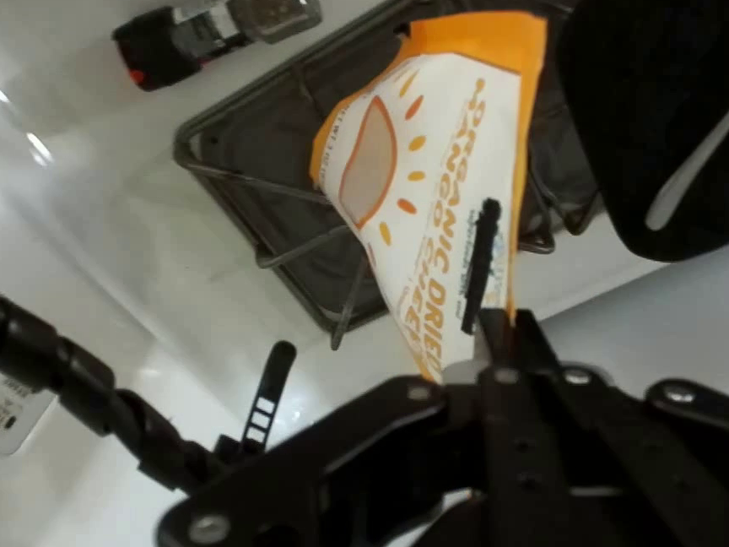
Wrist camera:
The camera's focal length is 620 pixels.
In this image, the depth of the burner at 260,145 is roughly 452 mm.
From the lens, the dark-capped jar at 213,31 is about 376 mm away.
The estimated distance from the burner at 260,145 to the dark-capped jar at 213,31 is 93 mm.
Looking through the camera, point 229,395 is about 527 mm away.
